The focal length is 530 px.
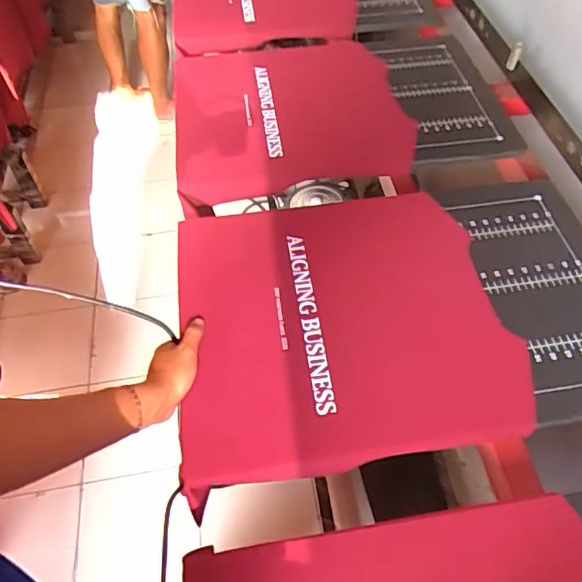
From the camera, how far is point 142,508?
1.533 m

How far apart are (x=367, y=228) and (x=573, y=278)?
0.986 feet

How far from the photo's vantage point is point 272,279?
76.2 centimetres

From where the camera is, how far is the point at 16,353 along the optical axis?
7.012ft

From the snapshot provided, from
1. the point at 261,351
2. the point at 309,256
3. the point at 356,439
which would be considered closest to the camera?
the point at 356,439

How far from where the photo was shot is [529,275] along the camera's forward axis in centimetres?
74.6

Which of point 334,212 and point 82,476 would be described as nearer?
point 334,212

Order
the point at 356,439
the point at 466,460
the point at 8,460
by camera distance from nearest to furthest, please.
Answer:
the point at 8,460 → the point at 356,439 → the point at 466,460

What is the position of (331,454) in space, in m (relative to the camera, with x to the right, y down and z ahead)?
(0.046, 0.183, 0.590)

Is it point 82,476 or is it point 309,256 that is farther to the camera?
point 82,476

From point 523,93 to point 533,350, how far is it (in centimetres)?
64.3

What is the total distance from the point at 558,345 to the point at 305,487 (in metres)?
0.813

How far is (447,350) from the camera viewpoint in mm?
657

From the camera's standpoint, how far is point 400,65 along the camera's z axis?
1143mm

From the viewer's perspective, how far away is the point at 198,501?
60.1cm

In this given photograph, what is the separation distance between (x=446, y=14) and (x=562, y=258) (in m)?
1.036

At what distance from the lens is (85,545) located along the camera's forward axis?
4.906ft

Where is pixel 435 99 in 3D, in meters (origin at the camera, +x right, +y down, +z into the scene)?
(0.295, -0.391, 1.083)

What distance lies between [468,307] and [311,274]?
22.0cm

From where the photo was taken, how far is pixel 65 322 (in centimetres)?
208.1

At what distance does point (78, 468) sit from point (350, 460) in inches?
46.97

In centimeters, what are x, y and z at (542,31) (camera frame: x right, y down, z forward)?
(58.9, -60.7, 123.0)

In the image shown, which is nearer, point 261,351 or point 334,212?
point 261,351
